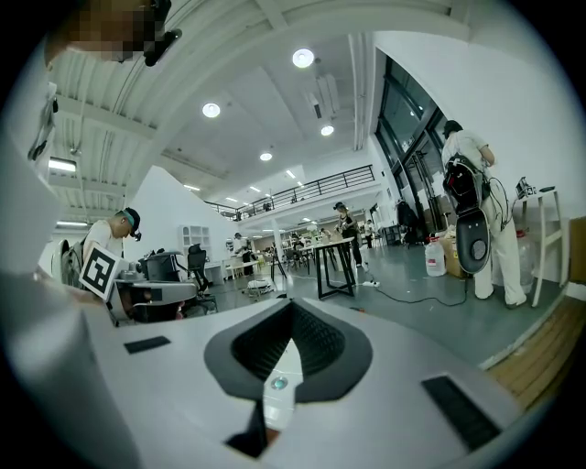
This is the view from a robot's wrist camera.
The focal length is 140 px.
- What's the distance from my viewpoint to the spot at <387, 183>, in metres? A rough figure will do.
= 4.4
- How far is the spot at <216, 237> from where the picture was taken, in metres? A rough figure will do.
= 4.5
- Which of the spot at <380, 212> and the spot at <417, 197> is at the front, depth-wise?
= spot at <417, 197>
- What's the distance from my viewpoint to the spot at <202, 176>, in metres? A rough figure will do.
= 6.8
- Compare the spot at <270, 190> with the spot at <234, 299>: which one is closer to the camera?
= spot at <234, 299>
